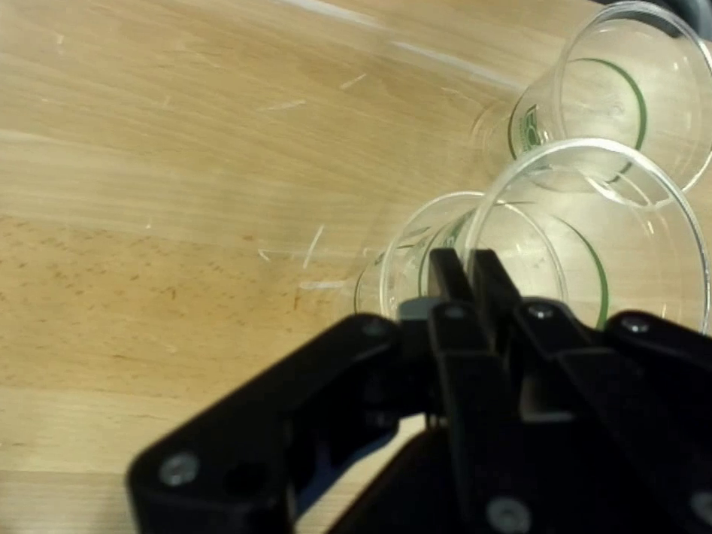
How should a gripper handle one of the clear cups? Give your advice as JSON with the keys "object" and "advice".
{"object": "clear cup", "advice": "grip it gently so the thin wall doesn't bend or crack"}
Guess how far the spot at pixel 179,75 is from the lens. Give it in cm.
Around 33.0 centimeters.
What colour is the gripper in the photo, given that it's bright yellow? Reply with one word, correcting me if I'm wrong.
Black
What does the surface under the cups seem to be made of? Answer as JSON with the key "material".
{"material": "wood"}
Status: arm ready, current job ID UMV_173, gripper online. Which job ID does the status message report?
Job ID UMV_173
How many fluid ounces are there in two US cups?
Two US cups hold 16 US fluid ounces.
